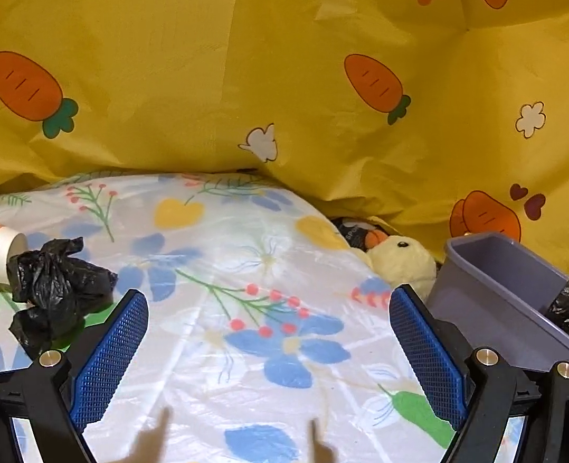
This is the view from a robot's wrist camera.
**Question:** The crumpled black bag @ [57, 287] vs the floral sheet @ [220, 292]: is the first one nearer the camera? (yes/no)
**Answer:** Yes

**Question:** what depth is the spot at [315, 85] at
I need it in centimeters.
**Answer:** 47.6 cm

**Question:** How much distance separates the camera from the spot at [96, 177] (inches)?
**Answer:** 15.7 in

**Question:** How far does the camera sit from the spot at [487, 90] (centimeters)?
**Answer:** 47.8 cm

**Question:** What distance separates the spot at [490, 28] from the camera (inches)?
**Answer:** 17.0 in

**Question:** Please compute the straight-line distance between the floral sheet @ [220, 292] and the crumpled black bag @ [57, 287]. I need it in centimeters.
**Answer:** 15.2 cm

